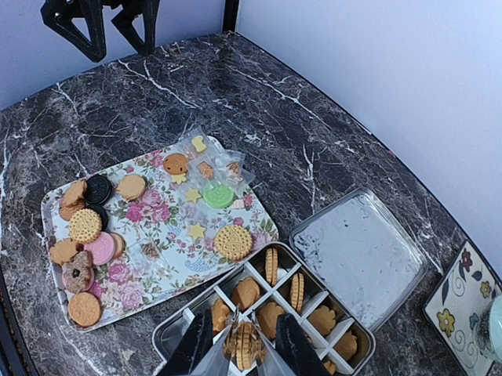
Q1. Fingertips: closer than 20 cm to the floral tray near (161, 264)? True or false?
A1. False.

Q2. Fingertips: closer than 40 cm to the round tan cookie near (86, 221)? True or false?
A2. True.

